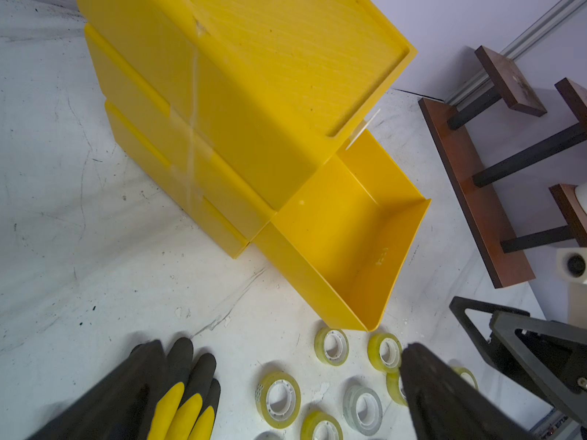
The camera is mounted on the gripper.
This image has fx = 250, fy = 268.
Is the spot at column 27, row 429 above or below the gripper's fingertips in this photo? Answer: below
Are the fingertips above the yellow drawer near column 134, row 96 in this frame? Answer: no
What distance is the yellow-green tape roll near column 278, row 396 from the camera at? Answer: about 28.8 cm
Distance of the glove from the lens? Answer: about 23.1 cm
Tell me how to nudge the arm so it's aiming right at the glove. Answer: left by 9.2 cm, then down by 16.5 cm
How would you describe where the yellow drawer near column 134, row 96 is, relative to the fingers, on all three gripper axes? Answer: left by 12.1 cm, then up by 7.9 cm, then forward by 15.5 cm
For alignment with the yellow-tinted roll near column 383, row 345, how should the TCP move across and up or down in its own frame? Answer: right by 14.3 cm, then down by 23.4 cm
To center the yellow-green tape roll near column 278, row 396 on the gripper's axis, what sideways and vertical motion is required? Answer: left by 0.9 cm, then down by 21.7 cm
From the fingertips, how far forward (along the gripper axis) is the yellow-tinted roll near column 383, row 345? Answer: about 18.1 cm
